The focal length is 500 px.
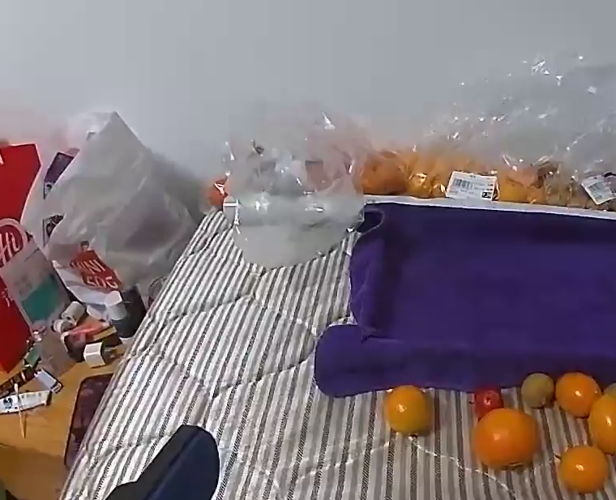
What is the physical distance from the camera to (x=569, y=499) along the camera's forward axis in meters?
0.256

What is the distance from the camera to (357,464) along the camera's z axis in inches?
12.29

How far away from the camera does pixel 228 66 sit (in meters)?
0.649

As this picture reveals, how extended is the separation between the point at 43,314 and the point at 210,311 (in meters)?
0.436

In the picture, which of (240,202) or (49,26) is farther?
(49,26)

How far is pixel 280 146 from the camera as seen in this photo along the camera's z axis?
1.701ft

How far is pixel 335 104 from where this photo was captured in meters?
0.651

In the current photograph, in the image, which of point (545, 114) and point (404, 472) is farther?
point (545, 114)

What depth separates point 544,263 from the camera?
1.505 feet

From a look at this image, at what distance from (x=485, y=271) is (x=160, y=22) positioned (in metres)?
0.542

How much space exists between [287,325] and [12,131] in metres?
0.672

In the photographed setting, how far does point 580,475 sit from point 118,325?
2.012 feet

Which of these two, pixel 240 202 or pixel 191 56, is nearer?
pixel 240 202

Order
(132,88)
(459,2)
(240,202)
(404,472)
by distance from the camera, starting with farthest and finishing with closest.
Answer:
(132,88)
(459,2)
(240,202)
(404,472)

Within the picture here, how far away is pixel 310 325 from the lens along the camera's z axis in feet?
1.433

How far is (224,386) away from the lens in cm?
38.8

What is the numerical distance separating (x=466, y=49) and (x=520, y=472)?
0.508m

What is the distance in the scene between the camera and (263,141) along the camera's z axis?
53.9cm

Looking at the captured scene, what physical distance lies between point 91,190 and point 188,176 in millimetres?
192

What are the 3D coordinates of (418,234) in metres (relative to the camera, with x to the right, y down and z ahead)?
(0.114, -0.016, 0.508)

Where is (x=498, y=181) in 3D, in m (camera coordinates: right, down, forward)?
(0.220, -0.084, 0.553)

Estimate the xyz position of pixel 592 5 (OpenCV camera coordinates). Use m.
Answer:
(0.341, -0.327, 0.508)

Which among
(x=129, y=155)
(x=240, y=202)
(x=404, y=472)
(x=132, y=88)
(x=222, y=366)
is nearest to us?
(x=404, y=472)
